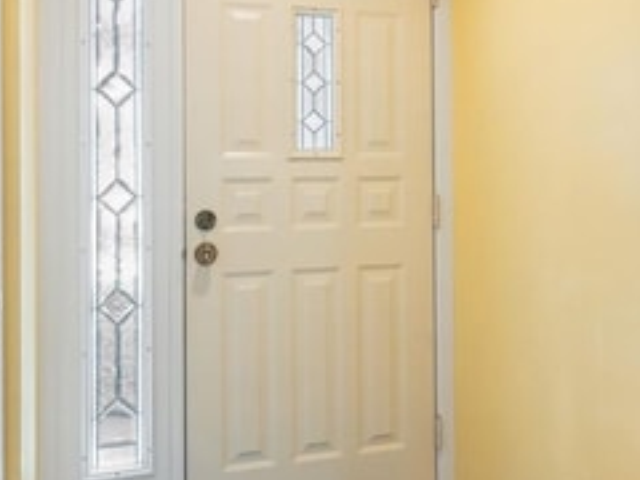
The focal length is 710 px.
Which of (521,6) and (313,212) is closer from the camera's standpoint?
(521,6)

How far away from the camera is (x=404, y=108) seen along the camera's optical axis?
2.50m

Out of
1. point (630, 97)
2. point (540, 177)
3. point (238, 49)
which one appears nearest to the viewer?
point (630, 97)

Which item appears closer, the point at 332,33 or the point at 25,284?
the point at 25,284

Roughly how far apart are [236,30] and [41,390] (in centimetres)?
128

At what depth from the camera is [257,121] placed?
240cm

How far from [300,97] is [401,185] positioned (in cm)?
48

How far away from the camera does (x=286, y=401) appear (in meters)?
2.51

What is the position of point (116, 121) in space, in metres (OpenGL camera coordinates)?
(-0.64, 0.39, -2.32)

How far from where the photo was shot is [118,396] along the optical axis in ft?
7.91

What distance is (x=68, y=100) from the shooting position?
224 cm

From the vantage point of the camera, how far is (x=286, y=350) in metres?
2.50

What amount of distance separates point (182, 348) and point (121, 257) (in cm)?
36

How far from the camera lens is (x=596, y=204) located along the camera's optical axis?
5.63 feet

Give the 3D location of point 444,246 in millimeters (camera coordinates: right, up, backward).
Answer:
(467, -14, -2571)

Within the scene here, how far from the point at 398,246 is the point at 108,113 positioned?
42.6 inches

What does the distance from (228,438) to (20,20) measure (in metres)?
1.45

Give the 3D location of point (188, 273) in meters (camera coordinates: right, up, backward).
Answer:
(-0.42, -0.10, -2.41)

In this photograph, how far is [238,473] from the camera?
2.49 metres

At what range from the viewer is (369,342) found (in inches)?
101

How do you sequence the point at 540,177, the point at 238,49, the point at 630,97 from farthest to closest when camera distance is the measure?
the point at 238,49, the point at 540,177, the point at 630,97

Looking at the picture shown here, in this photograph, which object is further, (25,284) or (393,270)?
(393,270)

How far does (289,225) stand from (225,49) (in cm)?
63
